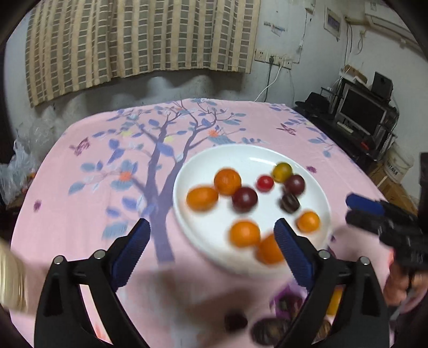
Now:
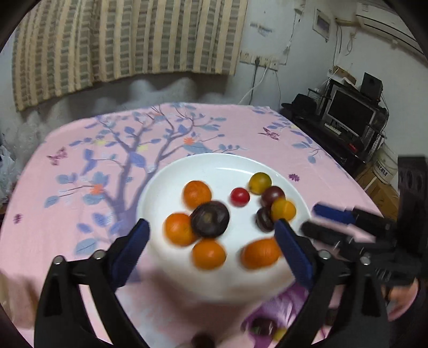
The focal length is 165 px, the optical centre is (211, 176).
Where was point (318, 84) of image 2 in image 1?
[330, 83]
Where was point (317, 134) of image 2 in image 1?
[330, 132]
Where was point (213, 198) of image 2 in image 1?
[242, 183]
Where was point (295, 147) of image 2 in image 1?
[311, 143]
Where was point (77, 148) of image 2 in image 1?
[102, 138]
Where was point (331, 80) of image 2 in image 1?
[343, 79]
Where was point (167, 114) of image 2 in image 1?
[190, 109]
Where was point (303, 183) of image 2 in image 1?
[320, 175]
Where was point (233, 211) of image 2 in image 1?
[260, 195]
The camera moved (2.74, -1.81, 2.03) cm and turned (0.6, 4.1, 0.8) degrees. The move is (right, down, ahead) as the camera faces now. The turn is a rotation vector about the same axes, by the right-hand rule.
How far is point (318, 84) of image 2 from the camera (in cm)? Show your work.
In image 1: (330, 83)
Lens distortion: too large to triangulate
Estimated depth ~ 111.8 cm
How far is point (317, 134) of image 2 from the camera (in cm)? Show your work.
In image 1: (330, 132)
Lens distortion: too large to triangulate
Estimated depth ~ 93.3 cm
